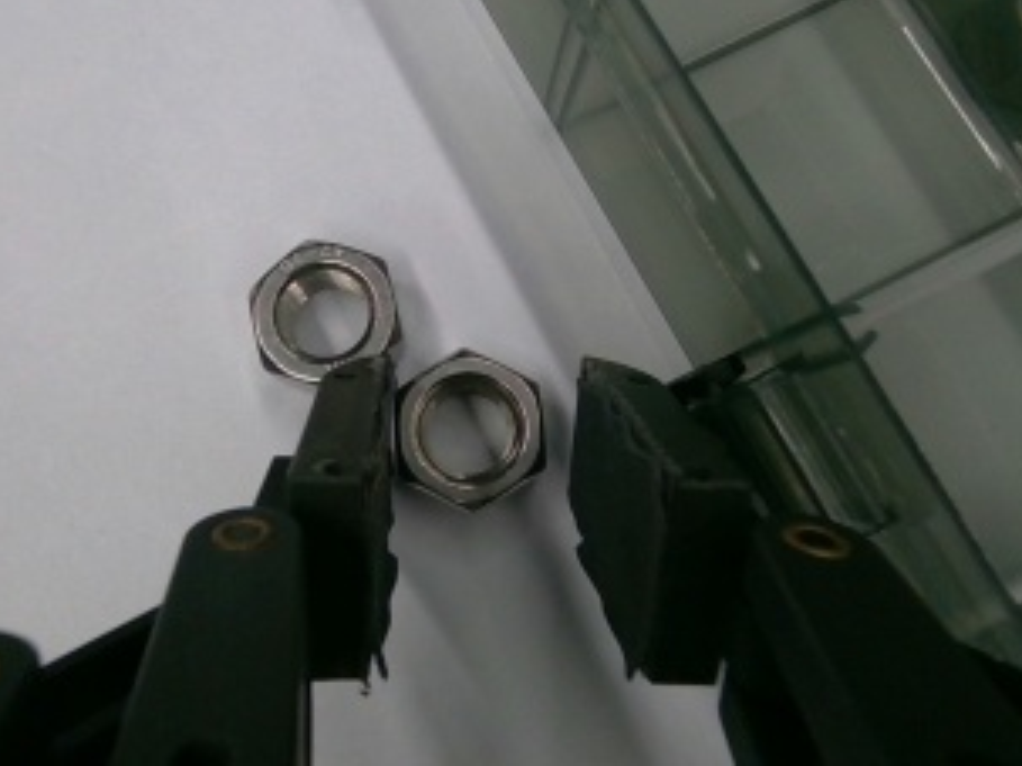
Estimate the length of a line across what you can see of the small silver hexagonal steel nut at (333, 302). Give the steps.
Actual size ~ 2.1 cm
Edge pixels: (255, 336), (388, 279)
Size in the image = sqrt((388 - 255)**2 + (336 - 279)**2) = 145 px
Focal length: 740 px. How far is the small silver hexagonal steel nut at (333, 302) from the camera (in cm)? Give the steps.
Distance = focal length * actual size / size in the image = 740 * 2.1 / 145 = 10.7 cm
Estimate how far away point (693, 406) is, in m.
0.084
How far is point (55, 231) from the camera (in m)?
0.120
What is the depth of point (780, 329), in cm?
7.7
